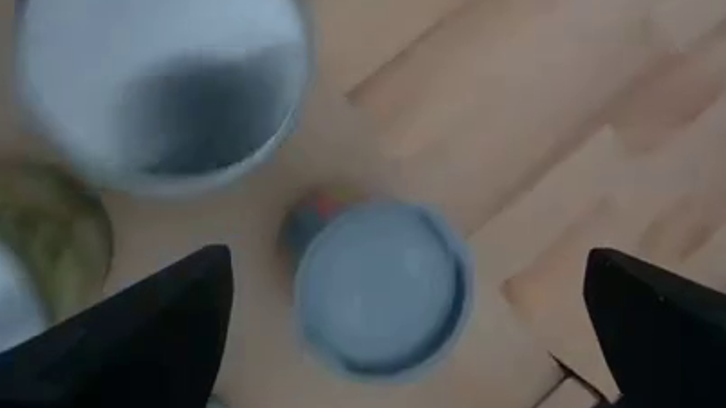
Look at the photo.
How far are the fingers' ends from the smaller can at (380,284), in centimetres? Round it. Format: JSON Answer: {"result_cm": 9}
